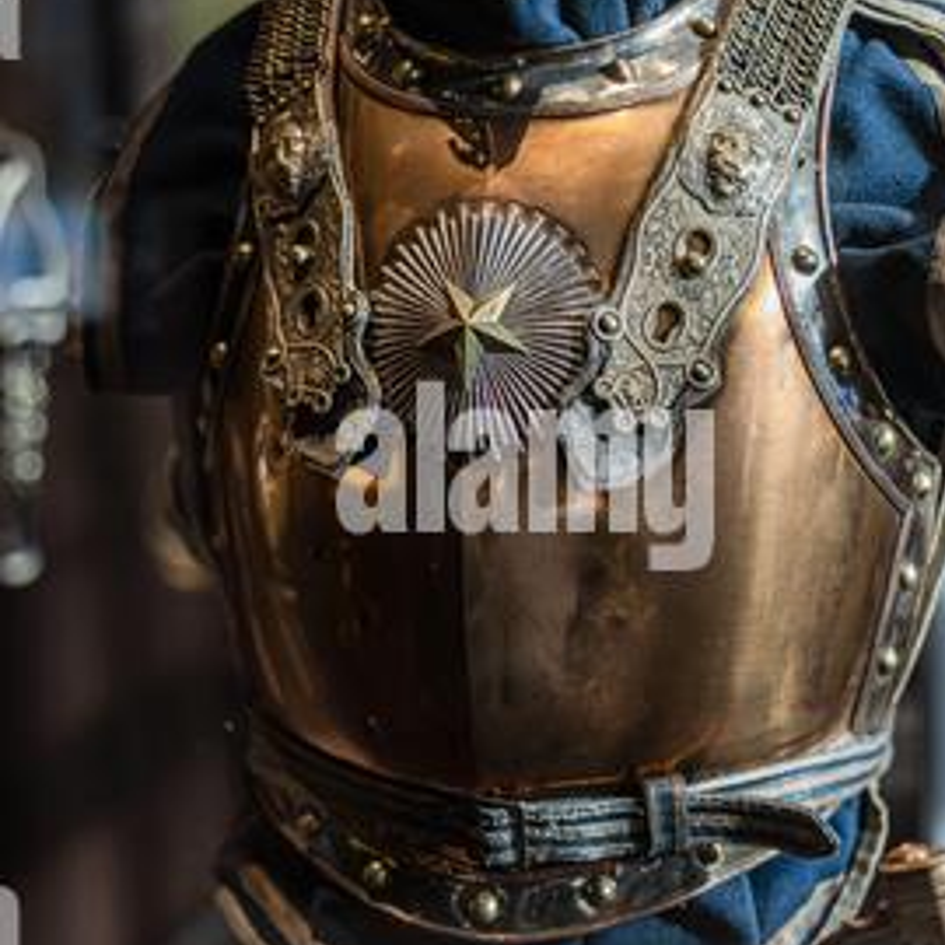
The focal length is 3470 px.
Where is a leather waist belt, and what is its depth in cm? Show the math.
Location: (544, 834)
Edge pixels: (285, 834), (831, 827)
Apparent size = sqrt((831 - 285)^2 + (834 - 827)^2) = 546 px
Physical size ≈ 26.5 cm
Depth = focal length * physical size / apparent size = 3470 * 26.5 / 546 = 168.4 cm
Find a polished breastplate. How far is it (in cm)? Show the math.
Location: (568, 313)
Edge pixels: (547, 54), (575, 929)
Apparent size = sqrt((575 - 547)^2 + (929 - 54)^2) = 875 px
Physical size ≈ 42.2 cm
Depth = focal length * physical size / apparent size = 3470 * 42.2 / 875 = 167.4 cm
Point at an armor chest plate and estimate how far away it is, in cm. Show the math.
Location: (558, 600)
Edge pixels: (236, 355), (859, 691)
Apparent size = sqrt((859 - 236)^2 + (691 - 355)^2) = 708 px
Physical size ≈ 34.1 cm
Depth = focal length * physical size / apparent size = 3470 * 34.1 / 708 = 167.1 cm
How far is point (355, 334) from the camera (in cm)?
166.8
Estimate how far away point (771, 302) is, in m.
1.66
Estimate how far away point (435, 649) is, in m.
1.67
